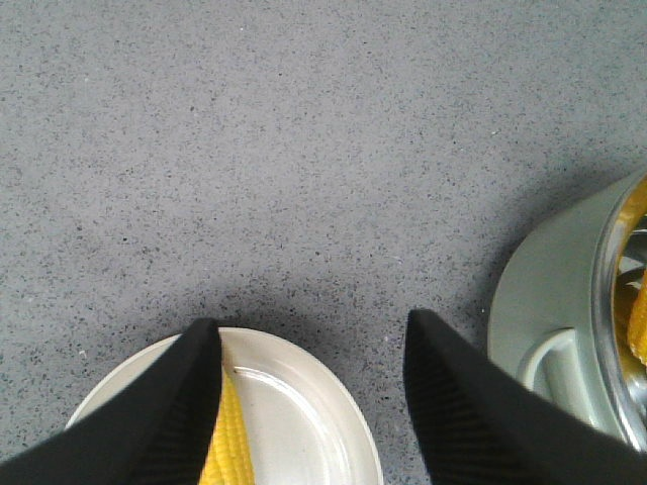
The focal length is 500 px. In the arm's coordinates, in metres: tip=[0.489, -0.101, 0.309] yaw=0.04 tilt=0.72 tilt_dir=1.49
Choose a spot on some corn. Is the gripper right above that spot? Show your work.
Corn: at (227, 465)
Where the gripper would land: (268, 378)
Error right in the picture ~ -0.022 m
Error up in the picture ~ -0.046 m
Picture right, in the arm's axes = (cos(yaw), sin(yaw)) = (cos(0.04), sin(0.04)) = (0.999, 0.040)
Picture up, in the arm's axes = (-sin(yaw), cos(yaw)) = (-0.040, 0.999)
Move = error right * picture right + error up * picture up = -0.022 * (0.999, 0.040) + (-0.046) * (-0.040, 0.999) = (-0.020, -0.047) m
Target = tip + move = (0.489, -0.101) + (-0.020, -0.047) = (0.469, -0.148) m
Distance to move = sqrt((-0.020)**2 + (-0.047)**2) = 0.051 m
Lined up (within 0.02 m)? 0.051 >= 0.02, so no
